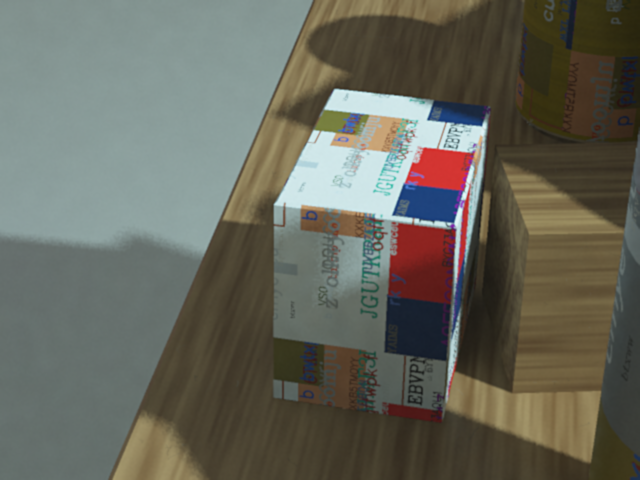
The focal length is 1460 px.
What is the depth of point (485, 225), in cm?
52.6
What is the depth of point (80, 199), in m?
2.204
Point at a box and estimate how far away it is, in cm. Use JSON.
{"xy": [379, 254], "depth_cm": 40.2}
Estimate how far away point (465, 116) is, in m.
0.449
